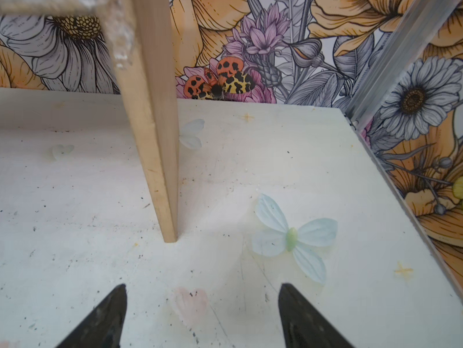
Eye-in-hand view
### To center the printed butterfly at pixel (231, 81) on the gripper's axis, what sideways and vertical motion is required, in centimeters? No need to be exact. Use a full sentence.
To center the printed butterfly at pixel (231, 81) on the tool axis, the gripper moves 6 centimeters to the right and 8 centimeters up.

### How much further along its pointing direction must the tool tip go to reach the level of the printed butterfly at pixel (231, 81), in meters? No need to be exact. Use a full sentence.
The forward offset of the printed butterfly at pixel (231, 81) from the gripper's fingertips along the gripper's pointing direction is 0.40 meters.

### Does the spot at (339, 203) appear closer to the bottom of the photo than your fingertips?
No.

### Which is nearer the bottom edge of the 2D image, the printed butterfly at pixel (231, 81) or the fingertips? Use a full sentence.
The fingertips are closer to the bottom edge than the printed butterfly at pixel (231, 81).

